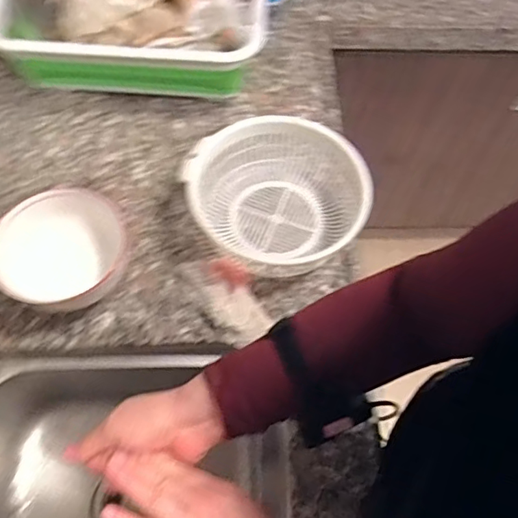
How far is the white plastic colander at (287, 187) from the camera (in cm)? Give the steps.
Edge pixels: (185, 196), (374, 196)
Real span: about 22.9 cm
Apparent span = 374 - 185 = 189 px
Focal length: about 520 px
Depth = focal length * real span / apparent span = 520 * 22.9 / 189 = 63.0 cm
